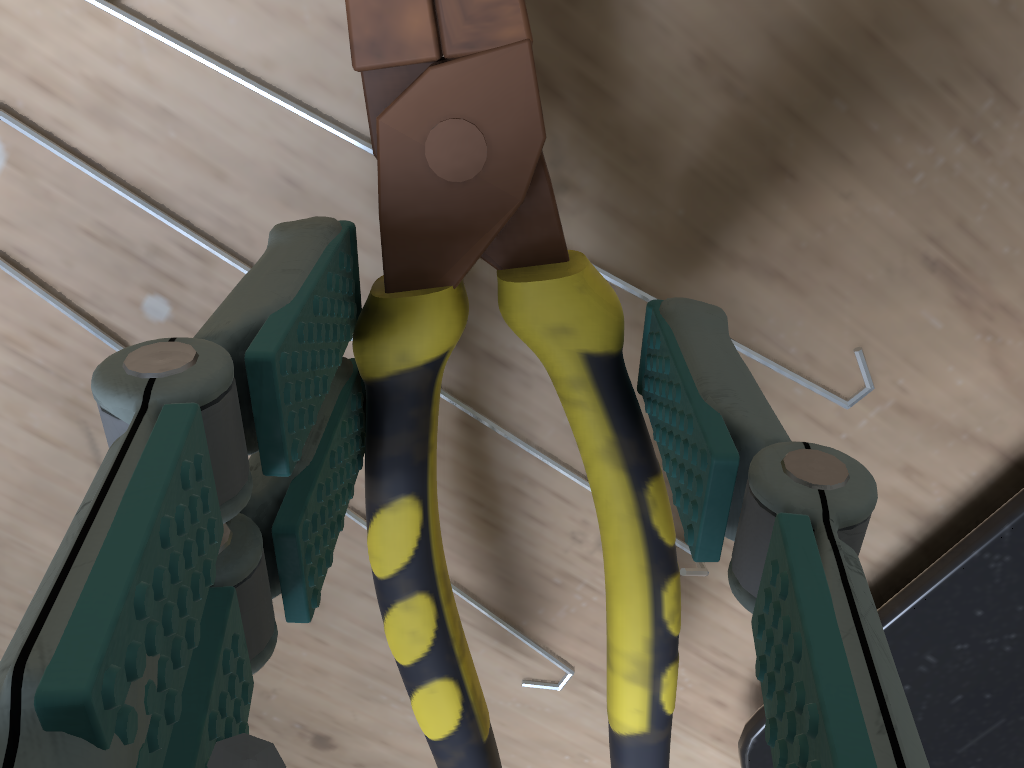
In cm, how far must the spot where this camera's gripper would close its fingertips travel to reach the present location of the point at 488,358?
5.3

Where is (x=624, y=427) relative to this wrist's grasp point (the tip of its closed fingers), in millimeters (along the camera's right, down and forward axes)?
(21, 6, 8)

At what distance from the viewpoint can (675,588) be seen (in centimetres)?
15.8

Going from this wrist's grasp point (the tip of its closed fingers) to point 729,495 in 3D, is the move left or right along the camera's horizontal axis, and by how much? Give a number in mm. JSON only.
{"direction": "right", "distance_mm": 30}

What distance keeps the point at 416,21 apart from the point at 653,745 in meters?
0.148

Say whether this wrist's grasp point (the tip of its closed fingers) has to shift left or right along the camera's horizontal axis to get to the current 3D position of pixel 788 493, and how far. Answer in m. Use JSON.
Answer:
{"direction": "right", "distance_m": 0.034}

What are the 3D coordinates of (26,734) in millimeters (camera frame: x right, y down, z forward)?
(-33, 23, 55)

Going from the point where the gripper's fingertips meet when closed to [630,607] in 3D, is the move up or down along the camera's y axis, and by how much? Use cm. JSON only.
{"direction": "down", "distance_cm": 4.2}

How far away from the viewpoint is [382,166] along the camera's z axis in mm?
123

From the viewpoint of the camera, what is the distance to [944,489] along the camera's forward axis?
201 millimetres

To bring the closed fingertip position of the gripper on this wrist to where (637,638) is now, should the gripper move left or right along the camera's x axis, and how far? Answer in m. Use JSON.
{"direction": "right", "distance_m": 0.026}

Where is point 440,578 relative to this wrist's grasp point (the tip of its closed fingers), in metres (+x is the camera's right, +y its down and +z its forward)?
(-0.012, 0.037, 0.027)

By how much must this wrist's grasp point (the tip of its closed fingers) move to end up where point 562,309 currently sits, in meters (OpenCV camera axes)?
(0.010, -0.013, -0.002)

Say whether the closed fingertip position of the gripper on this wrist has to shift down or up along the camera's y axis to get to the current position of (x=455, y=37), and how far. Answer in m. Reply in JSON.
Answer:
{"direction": "up", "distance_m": 0.050}

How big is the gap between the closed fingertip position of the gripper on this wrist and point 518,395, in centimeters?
5.7

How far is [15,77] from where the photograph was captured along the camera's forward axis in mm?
159

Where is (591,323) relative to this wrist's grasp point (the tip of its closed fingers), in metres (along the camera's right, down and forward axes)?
(0.014, -0.011, -0.001)

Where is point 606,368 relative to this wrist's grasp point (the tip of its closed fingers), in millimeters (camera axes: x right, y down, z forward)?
(17, -4, 3)
